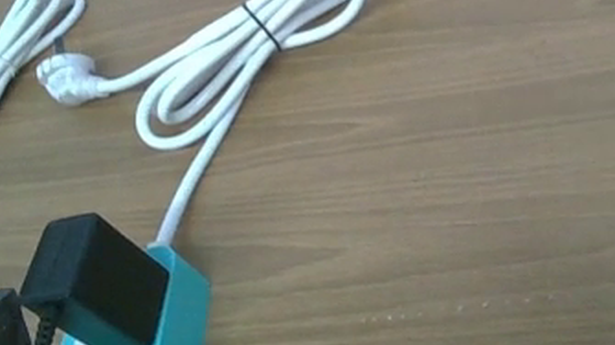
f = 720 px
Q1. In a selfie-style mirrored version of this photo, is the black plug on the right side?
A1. yes

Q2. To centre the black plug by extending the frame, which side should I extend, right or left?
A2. left

